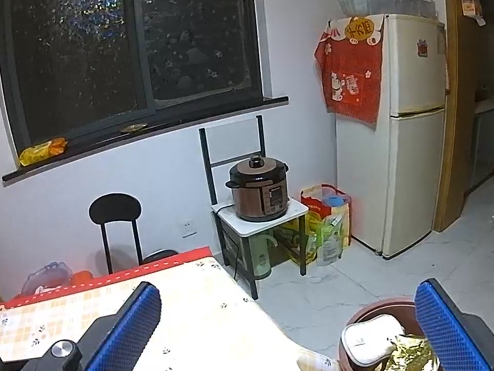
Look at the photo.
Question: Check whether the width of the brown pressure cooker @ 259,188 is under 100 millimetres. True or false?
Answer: false

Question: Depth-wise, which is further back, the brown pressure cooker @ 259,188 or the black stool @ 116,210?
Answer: brown pressure cooker

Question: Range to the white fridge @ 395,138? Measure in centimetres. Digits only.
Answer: 149.0

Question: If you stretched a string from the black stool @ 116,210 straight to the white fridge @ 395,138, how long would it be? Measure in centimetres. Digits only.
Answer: 131.8

